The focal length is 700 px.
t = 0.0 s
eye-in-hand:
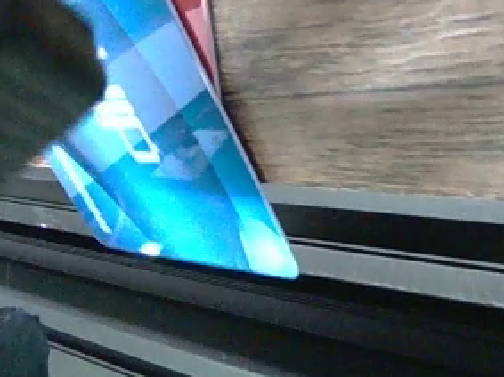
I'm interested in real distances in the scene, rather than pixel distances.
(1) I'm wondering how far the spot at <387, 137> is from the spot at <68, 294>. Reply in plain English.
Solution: It comes to 0.128 m.
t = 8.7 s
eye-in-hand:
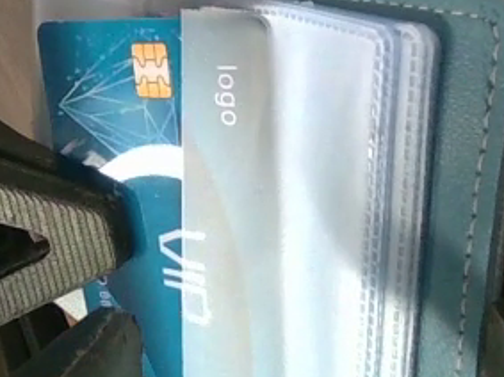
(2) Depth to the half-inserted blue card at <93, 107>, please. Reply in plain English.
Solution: About 0.145 m from the camera.
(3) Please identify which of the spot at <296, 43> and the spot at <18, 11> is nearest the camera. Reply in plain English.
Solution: I'd say the spot at <296, 43>.
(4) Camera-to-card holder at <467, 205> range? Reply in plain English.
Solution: The depth is 0.093 m.
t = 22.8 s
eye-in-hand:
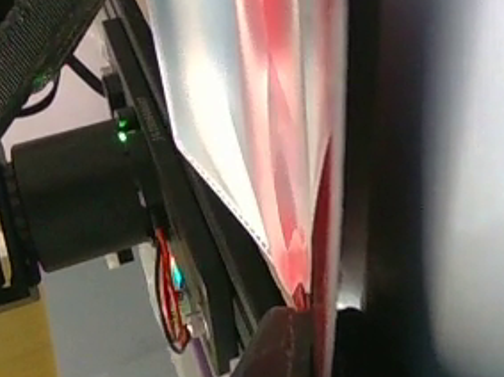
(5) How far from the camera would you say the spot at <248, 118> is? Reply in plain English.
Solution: I'd estimate 0.097 m.
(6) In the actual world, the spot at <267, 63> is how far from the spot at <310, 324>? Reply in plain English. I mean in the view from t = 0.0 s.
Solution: My estimate is 0.070 m.
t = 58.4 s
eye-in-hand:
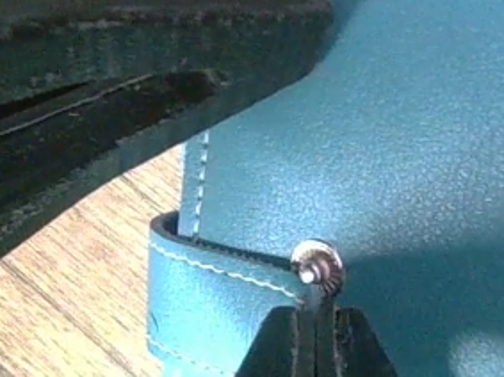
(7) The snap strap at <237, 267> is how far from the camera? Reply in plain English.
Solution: Roughly 0.103 m.
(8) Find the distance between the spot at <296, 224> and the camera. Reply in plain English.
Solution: Close to 0.099 m.
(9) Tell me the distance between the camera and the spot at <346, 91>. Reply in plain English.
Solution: The spot at <346, 91> sits about 0.090 m away.
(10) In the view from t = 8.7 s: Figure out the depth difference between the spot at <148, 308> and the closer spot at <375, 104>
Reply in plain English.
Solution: My estimate is 0.059 m.
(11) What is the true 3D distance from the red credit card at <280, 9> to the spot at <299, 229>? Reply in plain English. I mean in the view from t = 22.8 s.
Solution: About 0.028 m apart.
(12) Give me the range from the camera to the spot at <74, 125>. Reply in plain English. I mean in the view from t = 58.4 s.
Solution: It's roughly 0.089 m from the lens.
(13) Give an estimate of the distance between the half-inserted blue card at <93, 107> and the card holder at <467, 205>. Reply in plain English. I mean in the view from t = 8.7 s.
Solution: 0.083 m
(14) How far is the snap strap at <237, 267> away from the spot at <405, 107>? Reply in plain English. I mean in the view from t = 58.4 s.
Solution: They're about 0.034 m apart.
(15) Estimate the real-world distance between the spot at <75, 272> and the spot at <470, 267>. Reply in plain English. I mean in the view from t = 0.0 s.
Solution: The distance is about 0.122 m.
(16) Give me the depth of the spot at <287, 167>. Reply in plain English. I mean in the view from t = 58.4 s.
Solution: Estimated at 0.097 m.
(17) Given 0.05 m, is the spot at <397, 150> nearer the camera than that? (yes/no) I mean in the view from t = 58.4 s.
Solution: no
